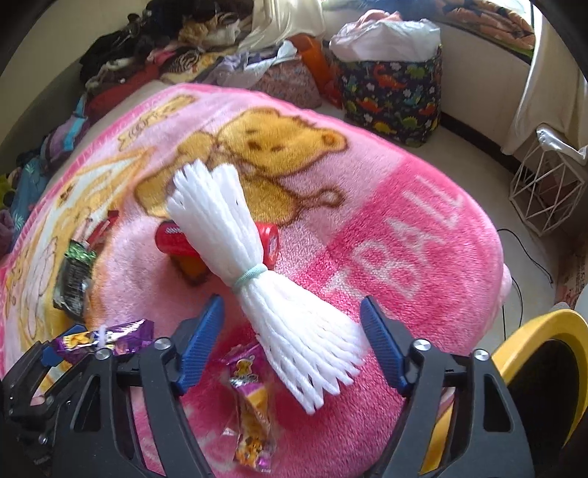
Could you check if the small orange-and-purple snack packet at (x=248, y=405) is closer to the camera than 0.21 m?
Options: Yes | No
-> Yes
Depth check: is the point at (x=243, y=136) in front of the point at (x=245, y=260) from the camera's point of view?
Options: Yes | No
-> No
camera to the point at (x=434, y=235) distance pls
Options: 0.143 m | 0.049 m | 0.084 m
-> 0.143 m
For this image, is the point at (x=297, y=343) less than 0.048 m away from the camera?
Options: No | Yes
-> No
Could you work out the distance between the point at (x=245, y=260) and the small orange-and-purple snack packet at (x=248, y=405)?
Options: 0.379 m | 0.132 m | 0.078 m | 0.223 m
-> 0.078 m
